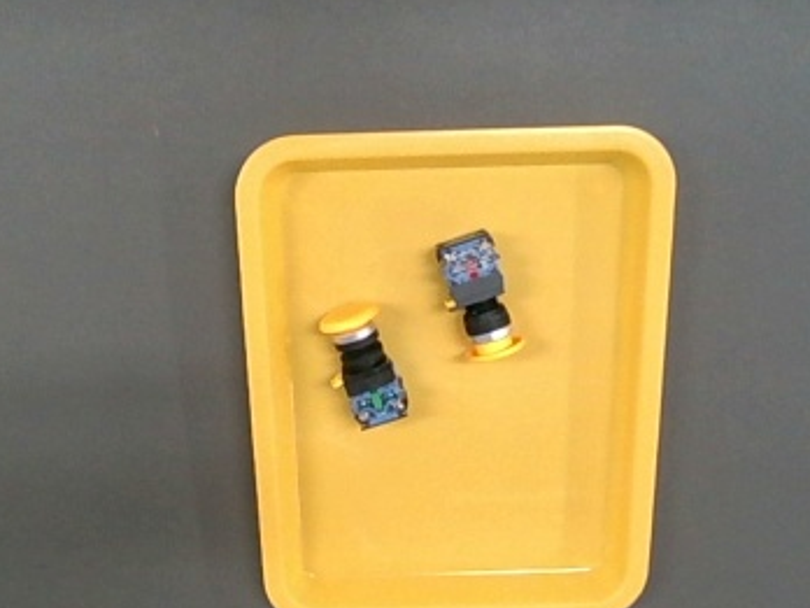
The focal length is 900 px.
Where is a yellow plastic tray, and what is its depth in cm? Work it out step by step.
Pixel: (501, 504)
Opposite edges: (249, 383), (661, 371)
Span in pixels = √((661 − 249)² + (383 − 371)²) = 412 px
Actual span ≈ 26.4 cm
Distance from the camera = focal length × actual span / span in pixels = 900 × 26.4 / 412 = 57.7 cm
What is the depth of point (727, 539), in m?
0.64
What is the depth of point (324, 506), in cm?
63.5
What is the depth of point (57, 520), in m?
0.64
